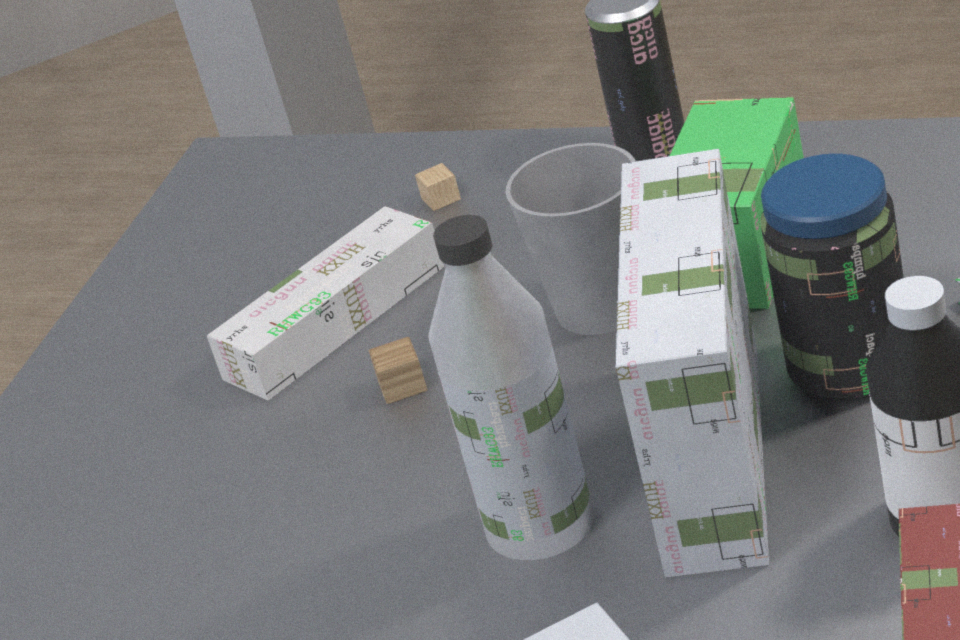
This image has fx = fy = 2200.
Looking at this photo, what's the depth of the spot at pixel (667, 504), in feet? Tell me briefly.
Roughly 4.0 ft from the viewpoint.

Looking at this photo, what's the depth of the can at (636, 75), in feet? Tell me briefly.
Roughly 5.0 ft from the viewpoint.

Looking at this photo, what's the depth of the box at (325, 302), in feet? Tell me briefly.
Roughly 4.9 ft from the viewpoint.

